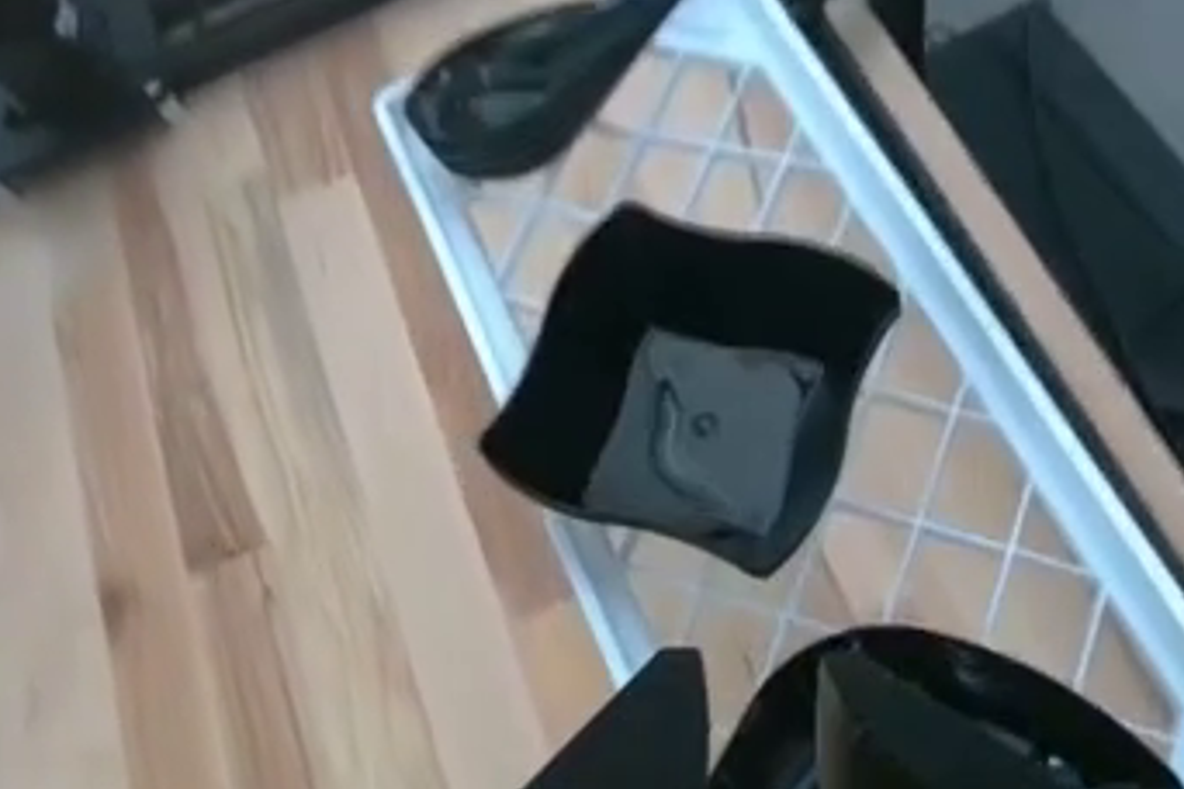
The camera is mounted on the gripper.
In this image, is the teardrop plate seen at (534, 77) narrower than 0.02 metres?
no
how far away is the wooden table seen at (32, 638) from the camera in this shot
about 0.528 metres
Tell me the distance from the viewpoint to the teardrop plate seen at (534, 77).
about 0.364 metres
Which is closest to the camera between the black bag seen at (1123, 205) and the white rack seen at (1002, 534)?
the white rack
What is the distance between the camera and the square plate seen at (690, 399)?
about 0.323 metres
Before I go further, how long is the teardrop plate seen at (534, 77)?
about 0.086 metres
